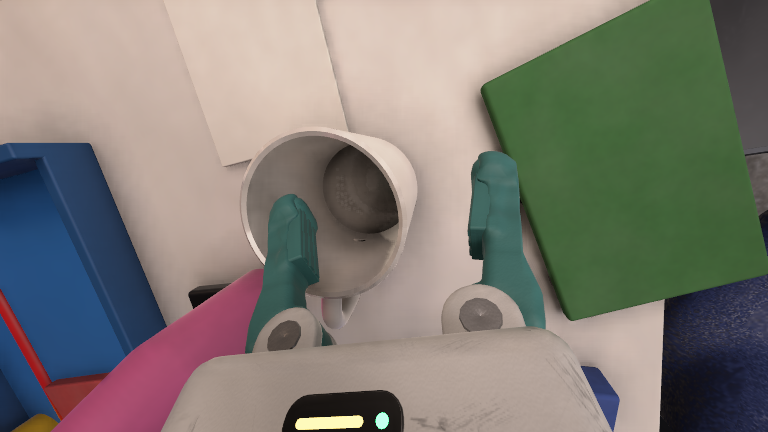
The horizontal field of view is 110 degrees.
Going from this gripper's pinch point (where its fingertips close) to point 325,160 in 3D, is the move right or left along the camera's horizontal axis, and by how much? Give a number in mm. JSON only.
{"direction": "left", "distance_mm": 42}

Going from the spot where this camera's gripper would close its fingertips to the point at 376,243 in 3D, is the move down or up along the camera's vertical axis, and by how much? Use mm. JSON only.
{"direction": "down", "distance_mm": 29}

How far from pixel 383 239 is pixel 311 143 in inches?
3.05

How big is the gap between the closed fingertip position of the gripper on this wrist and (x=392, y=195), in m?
0.072

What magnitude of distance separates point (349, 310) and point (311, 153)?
9.7 centimetres

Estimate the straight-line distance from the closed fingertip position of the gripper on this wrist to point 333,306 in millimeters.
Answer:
67

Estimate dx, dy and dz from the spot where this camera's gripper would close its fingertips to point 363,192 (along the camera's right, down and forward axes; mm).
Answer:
(-17, -7, 75)

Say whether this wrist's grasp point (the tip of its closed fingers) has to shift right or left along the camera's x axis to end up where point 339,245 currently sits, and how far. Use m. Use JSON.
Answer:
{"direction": "left", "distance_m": 0.031}

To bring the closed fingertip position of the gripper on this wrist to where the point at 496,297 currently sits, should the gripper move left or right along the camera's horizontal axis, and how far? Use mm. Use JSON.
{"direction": "right", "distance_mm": 25}

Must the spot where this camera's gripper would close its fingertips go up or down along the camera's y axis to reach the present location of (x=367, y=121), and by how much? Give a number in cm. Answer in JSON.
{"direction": "up", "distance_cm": 5.6}

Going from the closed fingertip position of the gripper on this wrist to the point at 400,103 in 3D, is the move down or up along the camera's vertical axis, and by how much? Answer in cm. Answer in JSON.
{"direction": "up", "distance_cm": 6.6}

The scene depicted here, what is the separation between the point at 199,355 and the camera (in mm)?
151

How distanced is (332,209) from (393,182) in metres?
0.108

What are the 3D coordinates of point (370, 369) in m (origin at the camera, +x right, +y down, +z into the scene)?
(-0.002, 0.026, 0.045)

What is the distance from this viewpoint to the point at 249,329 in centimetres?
7.9

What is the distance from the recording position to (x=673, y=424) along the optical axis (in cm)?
62.8

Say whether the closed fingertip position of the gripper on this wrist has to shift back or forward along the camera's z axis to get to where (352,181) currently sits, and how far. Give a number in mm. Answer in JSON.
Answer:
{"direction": "forward", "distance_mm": 75}

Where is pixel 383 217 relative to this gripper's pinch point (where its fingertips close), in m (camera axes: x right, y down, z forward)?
(-0.002, 0.011, 0.077)

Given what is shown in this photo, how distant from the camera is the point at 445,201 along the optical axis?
0.194m

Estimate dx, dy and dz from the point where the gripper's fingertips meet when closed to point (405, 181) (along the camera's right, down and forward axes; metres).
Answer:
(0.009, -0.006, 0.006)
